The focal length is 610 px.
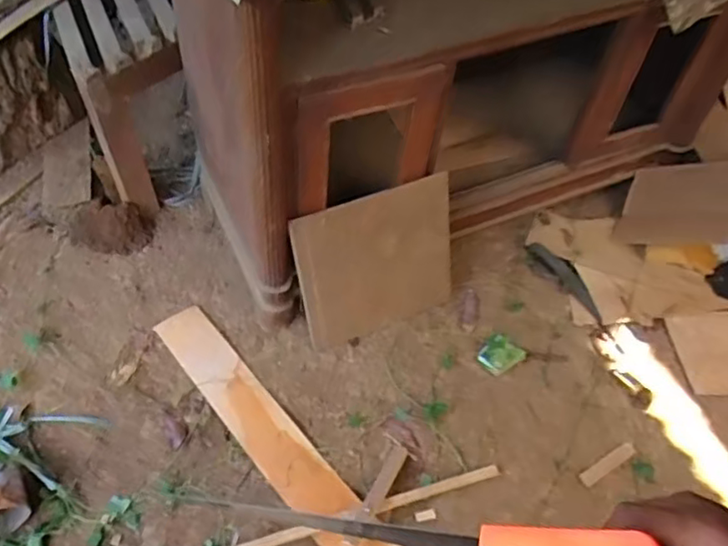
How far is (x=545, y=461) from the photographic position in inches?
48.01

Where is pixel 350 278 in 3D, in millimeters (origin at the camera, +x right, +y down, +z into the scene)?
(-29, 11, 1278)

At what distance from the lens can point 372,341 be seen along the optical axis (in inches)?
54.04

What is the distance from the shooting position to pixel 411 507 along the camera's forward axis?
115.1 centimetres

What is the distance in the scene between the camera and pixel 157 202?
1.552m

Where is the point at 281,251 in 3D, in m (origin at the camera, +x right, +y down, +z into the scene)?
(-0.158, -0.041, 1.170)

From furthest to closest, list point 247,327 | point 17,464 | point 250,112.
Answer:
point 247,327
point 17,464
point 250,112

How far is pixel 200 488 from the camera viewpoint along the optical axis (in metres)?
1.164

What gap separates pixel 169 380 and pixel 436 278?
2.054 feet

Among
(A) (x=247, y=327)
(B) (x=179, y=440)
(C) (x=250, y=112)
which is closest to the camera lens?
(C) (x=250, y=112)

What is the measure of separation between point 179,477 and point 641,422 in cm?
93.0

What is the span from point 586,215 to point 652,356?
0.453 meters

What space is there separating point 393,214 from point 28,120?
107.0 cm

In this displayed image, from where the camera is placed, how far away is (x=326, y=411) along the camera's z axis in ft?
4.187

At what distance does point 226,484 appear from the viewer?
3.849ft

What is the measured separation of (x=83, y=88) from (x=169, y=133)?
0.545m

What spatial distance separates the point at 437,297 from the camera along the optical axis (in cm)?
140.9

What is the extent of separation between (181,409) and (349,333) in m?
0.390

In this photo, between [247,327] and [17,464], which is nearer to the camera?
[17,464]

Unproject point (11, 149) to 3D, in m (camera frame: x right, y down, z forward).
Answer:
(-0.961, -0.338, 1.619)

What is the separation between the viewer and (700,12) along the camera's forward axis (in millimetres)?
1183

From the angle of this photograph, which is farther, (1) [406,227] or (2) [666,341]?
(2) [666,341]

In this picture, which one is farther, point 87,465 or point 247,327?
point 247,327
